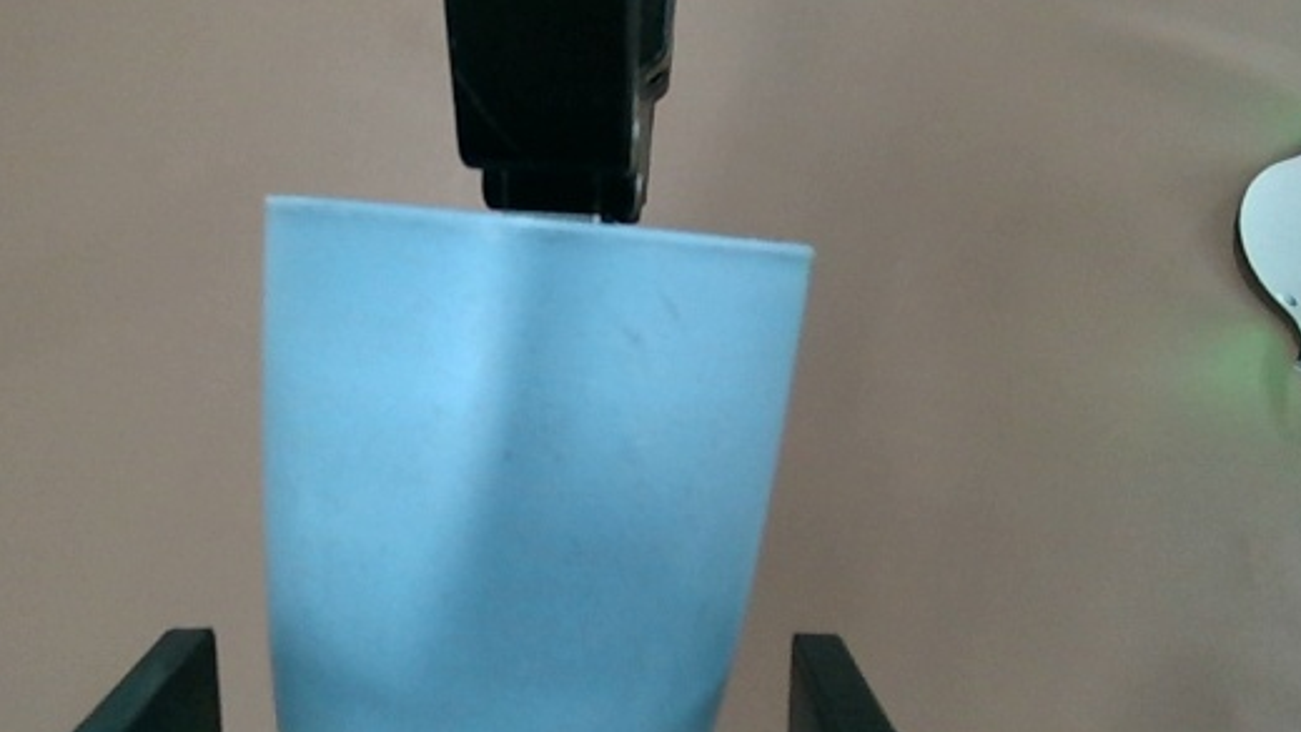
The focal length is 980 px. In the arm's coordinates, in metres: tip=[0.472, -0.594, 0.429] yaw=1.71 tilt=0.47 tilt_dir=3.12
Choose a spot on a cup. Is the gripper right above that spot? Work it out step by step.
Cup: at (520, 515)
Going straight down, the gripper lands at: (503, 691)
Offset right in the picture: about 0.002 m
Offset up in the picture: about 0.024 m
Picture right, in the arm's axes = (cos(yaw), sin(yaw)) = (cos(1.71), sin(1.71)) = (-0.139, 0.990)
Picture up, in the arm's axes = (-sin(yaw), cos(yaw)) = (-0.990, -0.139)
Move = offset right * picture right + offset up * picture up = 0.002 * (-0.139, 0.990) + 0.024 * (-0.990, -0.139) = (-0.024, -0.001) m
Target = tip + move = (0.472, -0.594) + (-0.024, -0.001) = (0.448, -0.595) m
Distance to move = sqrt((-0.024)^2 + (-0.001)^2) = 0.024 m
Lined up (within 0.02 m)? 0.024 >= 0.02, so no
